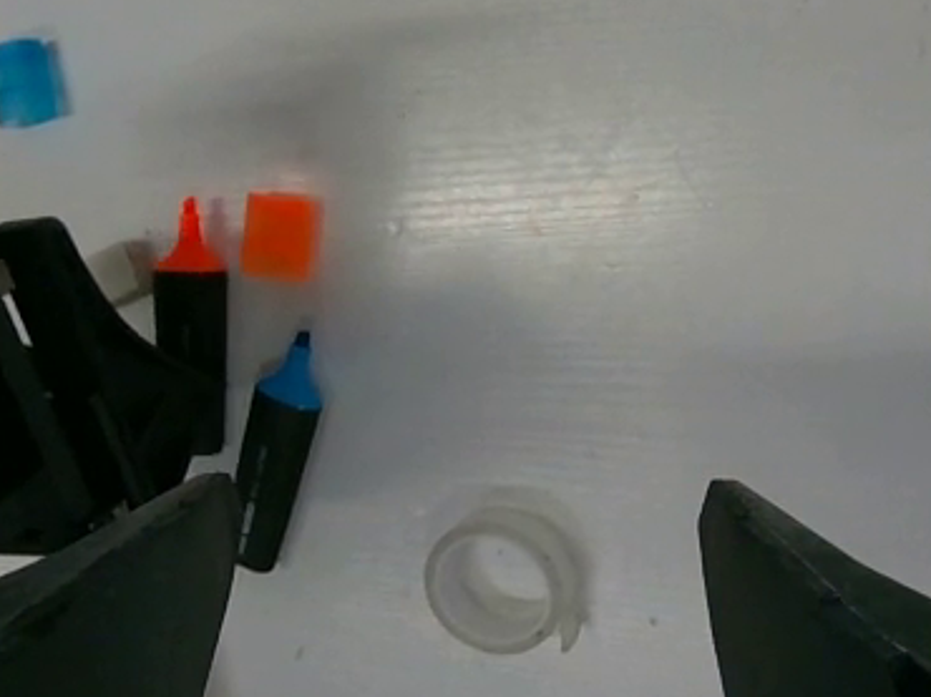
### If we only count the gripper's forward direction, how far is the blue block at pixel x=26, y=79 from the fingertips? Measure in millimeters. A rough figure will do.
Around 259 mm.

### Can you confirm the blue block at pixel x=26, y=79 lies to the right of the end effector?
No.

